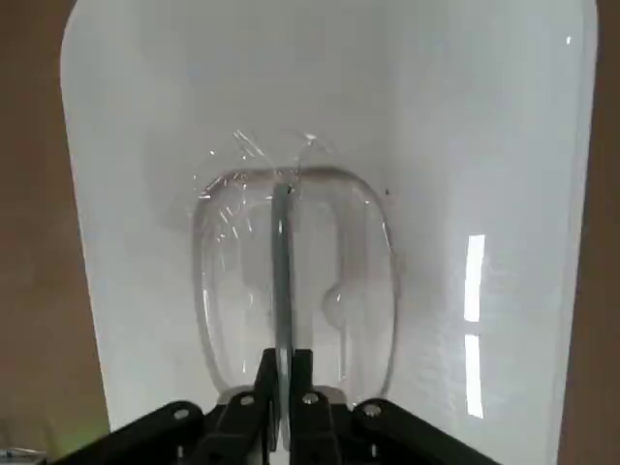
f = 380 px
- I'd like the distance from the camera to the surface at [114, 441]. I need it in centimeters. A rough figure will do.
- 9 centimeters
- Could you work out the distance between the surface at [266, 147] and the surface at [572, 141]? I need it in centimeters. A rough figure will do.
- 15 centimeters
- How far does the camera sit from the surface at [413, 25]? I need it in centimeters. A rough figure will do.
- 18 centimeters
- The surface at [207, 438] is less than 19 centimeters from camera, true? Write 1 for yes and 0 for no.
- 1
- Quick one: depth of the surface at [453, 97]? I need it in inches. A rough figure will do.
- 7 inches
